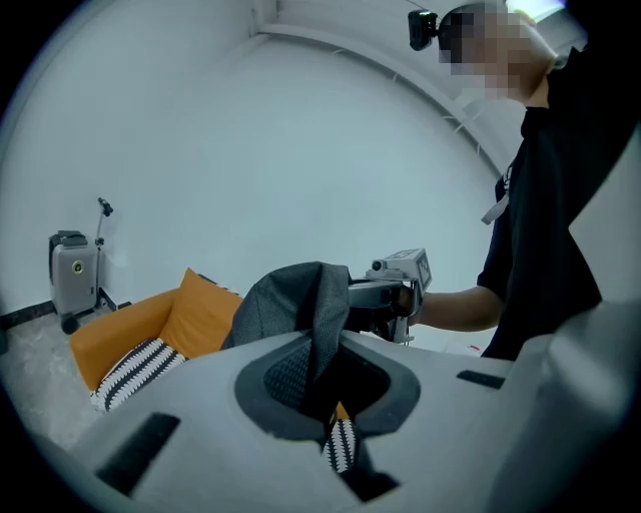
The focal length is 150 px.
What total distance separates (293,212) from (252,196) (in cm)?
24.5

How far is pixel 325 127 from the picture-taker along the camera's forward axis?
774mm

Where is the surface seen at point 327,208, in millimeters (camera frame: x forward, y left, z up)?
(813, -31, 259)

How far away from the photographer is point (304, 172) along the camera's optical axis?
78.1cm

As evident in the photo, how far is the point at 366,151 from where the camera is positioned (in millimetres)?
819

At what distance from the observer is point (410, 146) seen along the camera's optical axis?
856 mm

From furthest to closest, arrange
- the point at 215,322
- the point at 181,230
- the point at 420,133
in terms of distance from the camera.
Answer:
the point at 420,133 → the point at 181,230 → the point at 215,322

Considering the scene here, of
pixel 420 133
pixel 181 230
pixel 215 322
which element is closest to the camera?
pixel 215 322

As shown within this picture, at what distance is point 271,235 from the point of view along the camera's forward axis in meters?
0.781

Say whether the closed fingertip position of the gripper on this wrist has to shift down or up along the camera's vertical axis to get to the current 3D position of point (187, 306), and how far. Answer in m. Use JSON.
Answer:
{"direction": "down", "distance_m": 0.184}

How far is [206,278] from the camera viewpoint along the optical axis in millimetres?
731

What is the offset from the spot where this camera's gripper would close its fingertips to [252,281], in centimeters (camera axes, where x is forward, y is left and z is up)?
(66.9, 38.3, -8.6)

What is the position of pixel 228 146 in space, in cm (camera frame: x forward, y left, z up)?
(70.0, 55.0, 65.0)

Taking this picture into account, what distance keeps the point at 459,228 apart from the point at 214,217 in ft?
5.648

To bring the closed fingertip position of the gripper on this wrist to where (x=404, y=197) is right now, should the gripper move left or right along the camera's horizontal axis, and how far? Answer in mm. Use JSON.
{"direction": "right", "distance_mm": 529}

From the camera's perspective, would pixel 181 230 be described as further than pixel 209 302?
Yes

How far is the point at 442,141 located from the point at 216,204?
1.760m

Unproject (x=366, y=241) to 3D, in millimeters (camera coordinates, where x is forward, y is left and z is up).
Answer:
(857, -261, 80)

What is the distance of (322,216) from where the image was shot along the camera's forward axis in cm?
81.2

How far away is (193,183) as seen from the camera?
682mm

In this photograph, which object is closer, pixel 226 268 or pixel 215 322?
pixel 215 322

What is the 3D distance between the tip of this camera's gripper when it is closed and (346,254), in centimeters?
74.9

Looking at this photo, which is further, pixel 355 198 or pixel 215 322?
pixel 355 198

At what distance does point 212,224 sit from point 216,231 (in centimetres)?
4.8

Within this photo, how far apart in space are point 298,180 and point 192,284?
2.511 feet

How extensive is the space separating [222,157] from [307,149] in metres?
0.506

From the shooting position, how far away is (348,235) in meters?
0.840
